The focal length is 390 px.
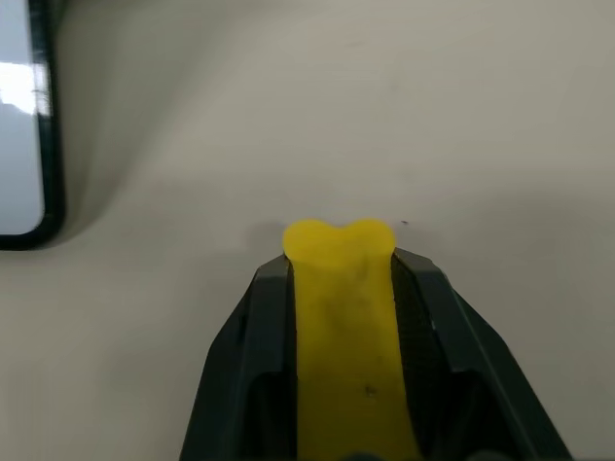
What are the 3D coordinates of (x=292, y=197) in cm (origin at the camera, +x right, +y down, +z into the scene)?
(-0.5, -1.1, 13.4)

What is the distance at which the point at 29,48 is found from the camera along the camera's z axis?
113 millimetres

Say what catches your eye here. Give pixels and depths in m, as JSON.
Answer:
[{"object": "eraser", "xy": [341, 318], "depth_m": 0.089}]

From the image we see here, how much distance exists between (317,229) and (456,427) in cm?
5.3

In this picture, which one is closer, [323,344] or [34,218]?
[323,344]

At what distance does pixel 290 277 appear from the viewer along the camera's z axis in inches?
3.34

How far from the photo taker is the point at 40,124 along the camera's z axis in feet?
0.376

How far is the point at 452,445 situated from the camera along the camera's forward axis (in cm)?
6.7

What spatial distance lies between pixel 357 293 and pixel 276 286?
0.081 ft

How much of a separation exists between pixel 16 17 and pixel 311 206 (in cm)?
10.6

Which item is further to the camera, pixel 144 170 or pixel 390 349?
pixel 144 170

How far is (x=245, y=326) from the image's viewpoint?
2.72 inches

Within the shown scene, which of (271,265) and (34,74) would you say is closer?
(271,265)

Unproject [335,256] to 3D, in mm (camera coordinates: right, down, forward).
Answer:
(7, 6, 96)

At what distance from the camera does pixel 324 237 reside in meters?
0.098

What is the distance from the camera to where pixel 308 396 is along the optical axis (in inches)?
3.22

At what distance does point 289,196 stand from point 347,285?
0.051 metres

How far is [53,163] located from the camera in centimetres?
11.7
